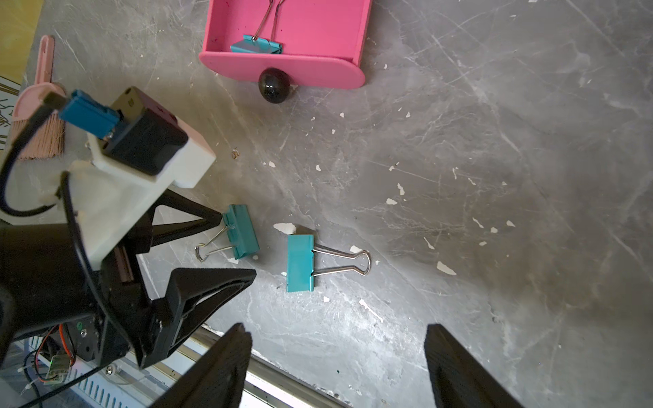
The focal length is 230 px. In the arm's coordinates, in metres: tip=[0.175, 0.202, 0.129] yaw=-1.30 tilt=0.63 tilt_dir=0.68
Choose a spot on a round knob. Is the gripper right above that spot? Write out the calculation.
Round knob: pixel (273, 80)
Where the gripper would land: (371, 278)
Error right in the image ≈ -0.088 m
Error up in the image ≈ 0.175 m
Image right, in the arm's axes = (cos(yaw), sin(yaw)) = (cos(-1.30), sin(-1.30)) = (0.267, -0.964)
Image up, in the arm's axes = (-sin(yaw), cos(yaw)) = (0.964, 0.267)
Move = error right × image right + error up × image up = -0.088 × (0.267, -0.964) + 0.175 × (0.964, 0.267) = (0.145, 0.132) m
Target = tip + move = (0.175, 0.202) + (0.145, 0.132) = (0.320, 0.334) m
Length of the move = √(0.145² + 0.132²) = 0.196 m
Lined up (within 0.02 m)? 0.196 ≥ 0.02, so no
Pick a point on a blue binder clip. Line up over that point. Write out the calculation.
Blue binder clip: pixel (300, 272)
Where the gripper would land: (371, 278)
Error right in the image ≈ -0.067 m
Error up in the image ≈ 0.003 m
Image right, in the arm's axes = (cos(yaw), sin(yaw)) = (cos(-1.30), sin(-1.30)) = (0.267, -0.964)
Image up, in the arm's axes = (-sin(yaw), cos(yaw)) = (0.964, 0.267)
Move = error right × image right + error up × image up = -0.067 × (0.267, -0.964) + 0.003 × (0.964, 0.267) = (-0.015, 0.065) m
Target = tip + move = (0.175, 0.202) + (-0.015, 0.065) = (0.160, 0.267) m
Length of the move = √((-0.015)² + 0.065²) = 0.067 m
Already lined up (within 0.02 m)? 0.067 ≥ 0.02, so no
